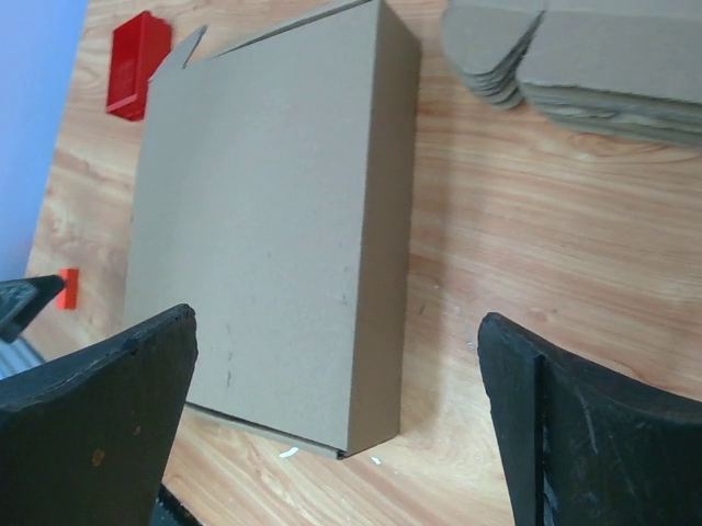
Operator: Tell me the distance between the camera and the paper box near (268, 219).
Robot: ~29.6 cm
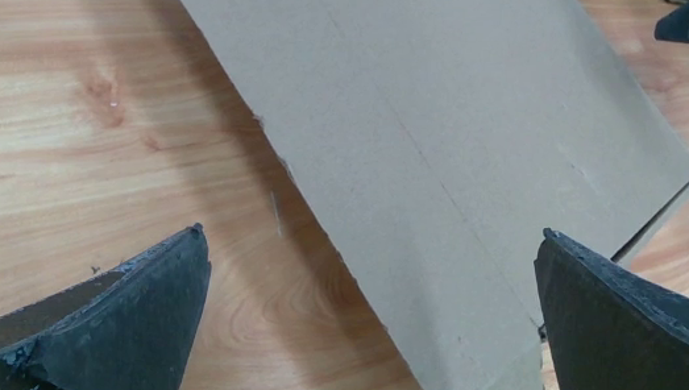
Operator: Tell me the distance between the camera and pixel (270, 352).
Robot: ~25.6 cm
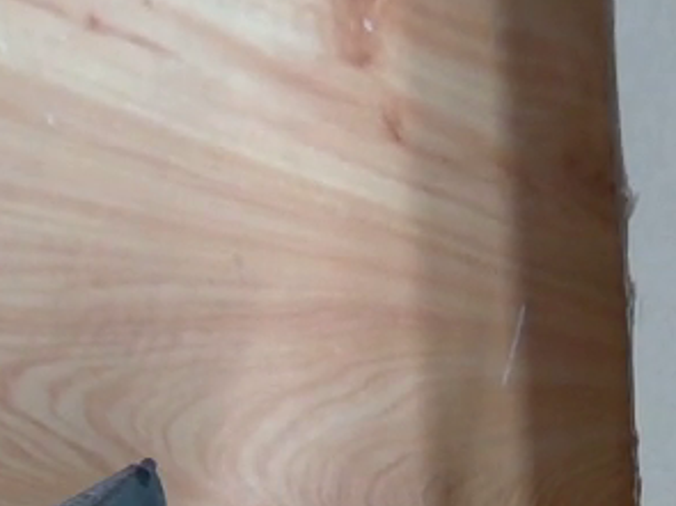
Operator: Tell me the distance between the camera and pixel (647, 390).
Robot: ~20.7 cm
